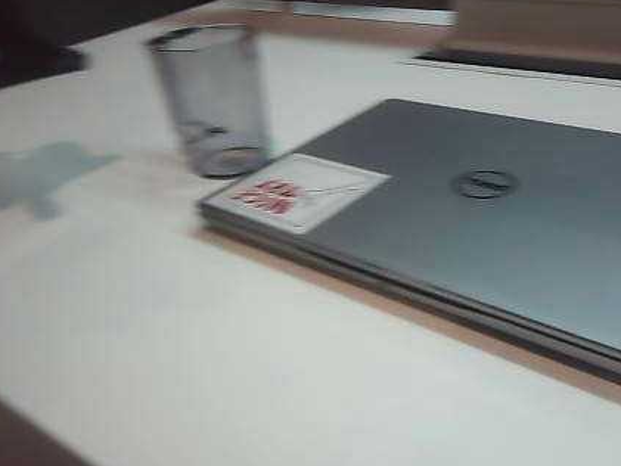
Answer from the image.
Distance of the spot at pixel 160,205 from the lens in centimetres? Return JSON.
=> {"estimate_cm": 51.9}
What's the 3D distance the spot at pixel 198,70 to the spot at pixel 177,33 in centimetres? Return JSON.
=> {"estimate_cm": 5.9}
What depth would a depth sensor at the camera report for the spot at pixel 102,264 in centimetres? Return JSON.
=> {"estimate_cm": 45.2}
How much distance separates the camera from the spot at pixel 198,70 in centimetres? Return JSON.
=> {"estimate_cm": 49.8}
